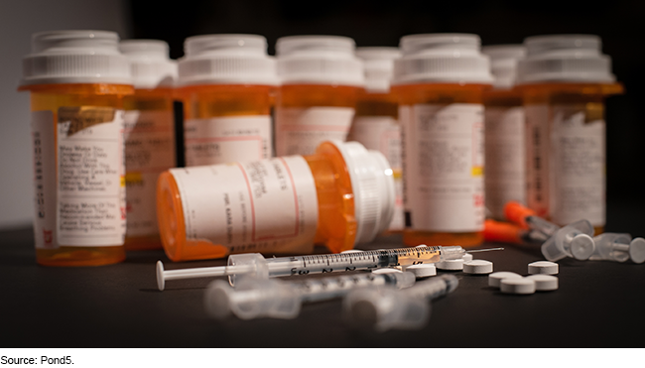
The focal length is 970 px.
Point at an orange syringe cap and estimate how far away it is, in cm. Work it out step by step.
Position in the image: (502, 232)
Edge pixels: (484, 228), (521, 236)
Apparent size = sqrt((521 - 484)^2 + (236 - 228)^2) = 38 px
Physical size ≈ 1.6 cm
Depth = focal length * physical size / apparent size = 970 * 1.6 / 38 = 40.8 cm
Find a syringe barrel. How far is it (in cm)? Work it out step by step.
Position in the image: (349, 284)
Edge pixels: (297, 291), (414, 277)
Apparent size = sqrt((414 - 297)^2 + (291 - 277)^2) = 118 px
Physical size ≈ 3.5 cm
Depth = focal length * physical size / apparent size = 970 * 3.5 / 118 = 28.8 cm
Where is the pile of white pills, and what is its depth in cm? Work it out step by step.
Position in the image: (527, 282)
Edge pixels: (488, 285), (557, 273)
Apparent size = sqrt((557 - 488)^2 + (285 - 273)^2) = 70 px
Physical size ≈ 2.1 cm
Depth = focal length * physical size / apparent size = 970 * 2.1 / 70 = 29.1 cm
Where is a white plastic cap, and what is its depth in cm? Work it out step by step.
Position in the image: (75, 59)
Edge pixels: (23, 59), (126, 59)
Apparent size = 126 - 23 = 103 px
Physical size ≈ 3.7 cm
Depth = focal length * physical size / apparent size = 970 * 3.7 / 103 = 34.8 cm
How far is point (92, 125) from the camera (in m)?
0.35
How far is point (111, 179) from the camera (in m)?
0.35
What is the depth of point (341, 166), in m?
0.36
